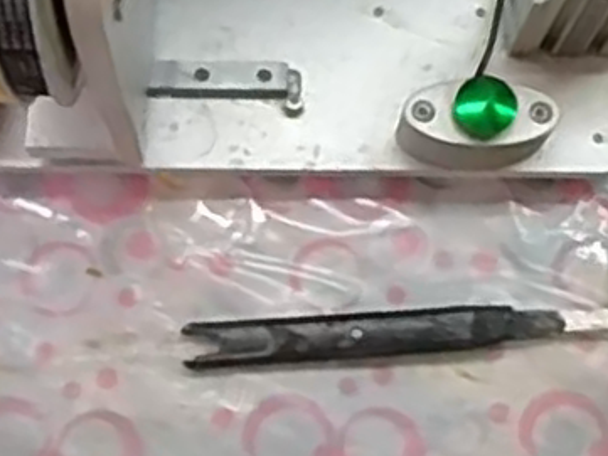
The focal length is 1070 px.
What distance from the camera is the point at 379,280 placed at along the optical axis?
0.435m

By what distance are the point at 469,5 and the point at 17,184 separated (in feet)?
0.664

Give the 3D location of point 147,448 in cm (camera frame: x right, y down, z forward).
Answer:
(-5.9, 8.4, 40.4)

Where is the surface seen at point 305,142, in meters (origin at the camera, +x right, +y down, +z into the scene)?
(0.001, -0.034, 0.427)

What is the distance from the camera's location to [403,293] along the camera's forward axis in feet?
1.424

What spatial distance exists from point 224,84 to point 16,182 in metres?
0.097

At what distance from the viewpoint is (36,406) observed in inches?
15.99

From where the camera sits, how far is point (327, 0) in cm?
44.9

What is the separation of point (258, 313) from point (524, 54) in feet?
0.503

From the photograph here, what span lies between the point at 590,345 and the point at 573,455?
0.044 m

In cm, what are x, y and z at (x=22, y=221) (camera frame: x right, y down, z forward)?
(-11.5, -0.3, 43.6)

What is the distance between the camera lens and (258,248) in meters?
0.432

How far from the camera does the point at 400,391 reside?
1.379 ft

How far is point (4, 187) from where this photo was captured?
0.439 meters

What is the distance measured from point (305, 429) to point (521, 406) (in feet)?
0.279

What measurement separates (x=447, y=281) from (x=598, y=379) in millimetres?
70

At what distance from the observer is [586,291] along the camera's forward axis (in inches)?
17.20

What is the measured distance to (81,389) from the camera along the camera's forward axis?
410mm
